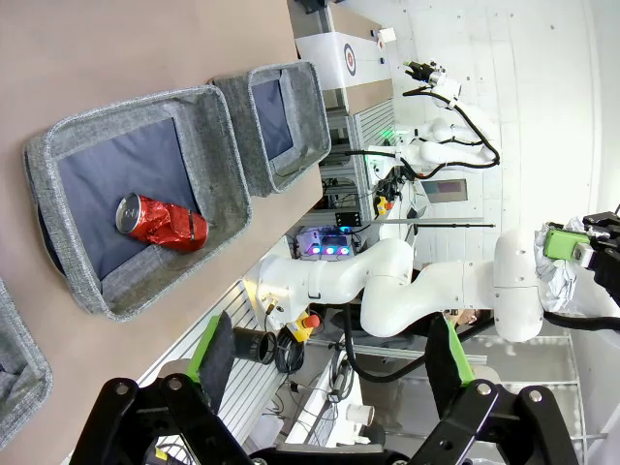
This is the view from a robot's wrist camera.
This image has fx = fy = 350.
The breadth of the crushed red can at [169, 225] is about 59 mm.
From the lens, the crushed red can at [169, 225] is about 466 mm away.
